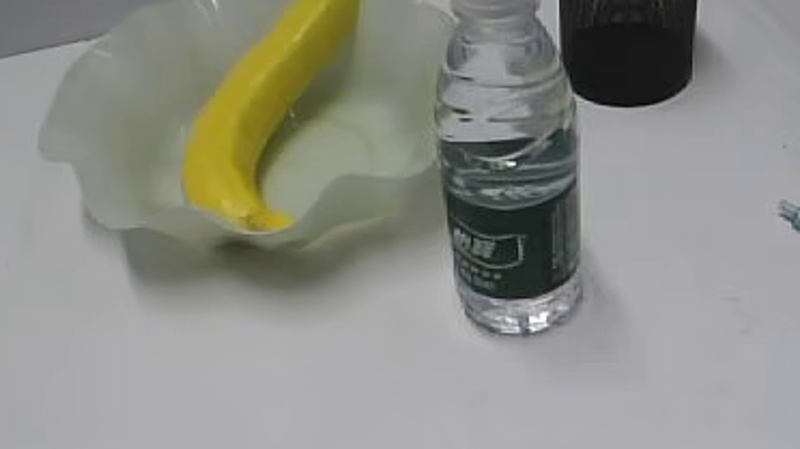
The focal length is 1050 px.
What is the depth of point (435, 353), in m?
0.478
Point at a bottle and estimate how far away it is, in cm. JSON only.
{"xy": [504, 102], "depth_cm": 39.8}
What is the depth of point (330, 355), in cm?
47.9
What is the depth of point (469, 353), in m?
0.478
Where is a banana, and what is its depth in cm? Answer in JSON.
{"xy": [237, 123], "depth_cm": 54.2}
